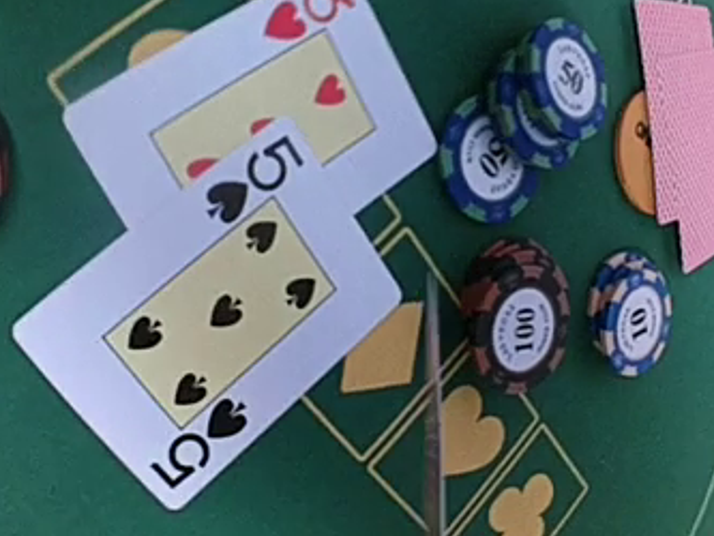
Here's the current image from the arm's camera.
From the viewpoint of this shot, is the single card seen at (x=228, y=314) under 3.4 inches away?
no
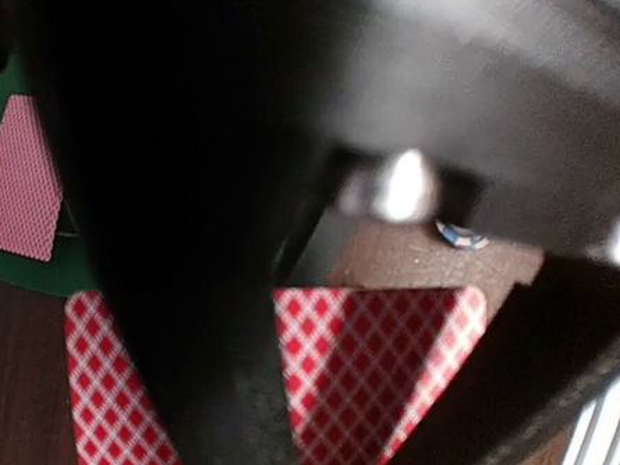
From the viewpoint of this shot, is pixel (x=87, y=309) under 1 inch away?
no
